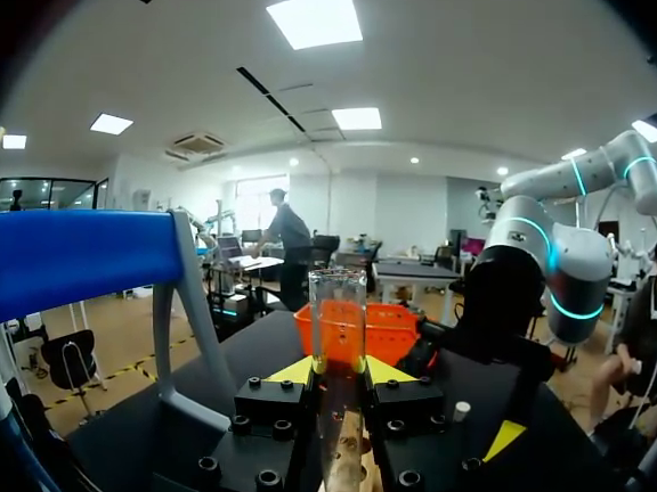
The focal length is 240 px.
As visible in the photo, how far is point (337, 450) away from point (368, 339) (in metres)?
0.356

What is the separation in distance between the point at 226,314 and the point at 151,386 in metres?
2.291

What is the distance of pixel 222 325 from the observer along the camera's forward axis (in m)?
2.222

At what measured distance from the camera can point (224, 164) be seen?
4.556 meters

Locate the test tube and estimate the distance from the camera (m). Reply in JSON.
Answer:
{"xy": [339, 313], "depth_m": 0.084}

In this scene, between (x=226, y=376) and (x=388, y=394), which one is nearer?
(x=388, y=394)

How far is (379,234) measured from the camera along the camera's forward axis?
5.114 meters

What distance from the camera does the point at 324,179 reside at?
536.3cm

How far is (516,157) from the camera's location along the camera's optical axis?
3037mm

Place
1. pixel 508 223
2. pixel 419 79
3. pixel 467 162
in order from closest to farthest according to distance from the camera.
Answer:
1. pixel 508 223
2. pixel 419 79
3. pixel 467 162

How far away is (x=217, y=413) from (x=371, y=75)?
2.669 m

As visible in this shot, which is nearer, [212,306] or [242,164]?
[212,306]

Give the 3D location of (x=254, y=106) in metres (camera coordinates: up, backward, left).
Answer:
(1.771, -2.584, 0.928)

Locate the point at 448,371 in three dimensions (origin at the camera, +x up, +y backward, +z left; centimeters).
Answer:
(-24.1, -38.1, -23.3)

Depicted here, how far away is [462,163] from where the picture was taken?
3.841 metres

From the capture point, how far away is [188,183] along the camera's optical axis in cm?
474.3

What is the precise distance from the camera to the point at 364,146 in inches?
148.41

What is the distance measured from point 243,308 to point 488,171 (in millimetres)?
4869
